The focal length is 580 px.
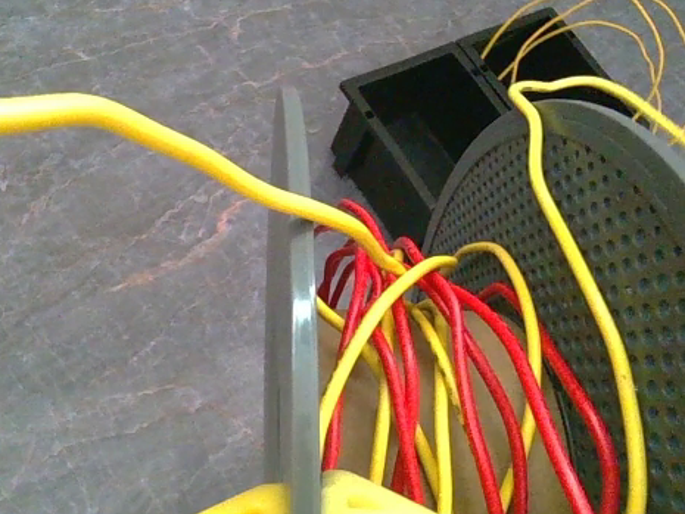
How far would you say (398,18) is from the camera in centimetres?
60.7

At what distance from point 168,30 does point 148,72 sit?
2.09 inches

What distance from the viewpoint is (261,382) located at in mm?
407

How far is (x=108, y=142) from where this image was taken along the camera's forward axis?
45.3 cm

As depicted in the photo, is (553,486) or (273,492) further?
(553,486)

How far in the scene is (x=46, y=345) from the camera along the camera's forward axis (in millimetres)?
375

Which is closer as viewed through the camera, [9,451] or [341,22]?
[9,451]

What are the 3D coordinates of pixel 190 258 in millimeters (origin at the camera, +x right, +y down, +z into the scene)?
(-115, 1, 432)

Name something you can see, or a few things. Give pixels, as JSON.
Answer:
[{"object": "slack cables", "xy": [65, 111]}]

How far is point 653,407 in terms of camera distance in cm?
10.2

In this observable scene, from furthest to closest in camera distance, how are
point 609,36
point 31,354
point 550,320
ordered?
point 609,36
point 31,354
point 550,320

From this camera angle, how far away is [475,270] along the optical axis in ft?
0.571

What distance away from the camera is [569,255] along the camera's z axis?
0.403 ft

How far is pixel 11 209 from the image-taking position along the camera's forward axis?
16.06 inches

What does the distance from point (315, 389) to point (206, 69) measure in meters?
0.492

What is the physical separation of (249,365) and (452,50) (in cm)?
30.3

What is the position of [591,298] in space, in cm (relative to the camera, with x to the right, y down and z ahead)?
(4.8, 0.8, 11.5)

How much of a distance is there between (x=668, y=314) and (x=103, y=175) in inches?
16.60
